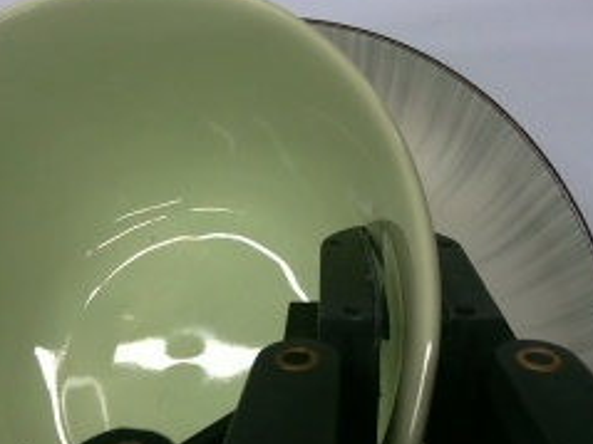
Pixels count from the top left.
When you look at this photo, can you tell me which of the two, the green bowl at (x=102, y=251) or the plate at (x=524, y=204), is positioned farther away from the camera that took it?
the green bowl

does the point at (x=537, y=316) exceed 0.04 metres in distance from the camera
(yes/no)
yes

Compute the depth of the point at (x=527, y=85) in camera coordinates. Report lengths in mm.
roughly 149 millimetres

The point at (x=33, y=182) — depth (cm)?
roughly 11.7 centimetres

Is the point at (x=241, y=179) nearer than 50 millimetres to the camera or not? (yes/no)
no

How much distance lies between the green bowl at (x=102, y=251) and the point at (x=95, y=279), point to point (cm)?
roughly 0.7 centimetres

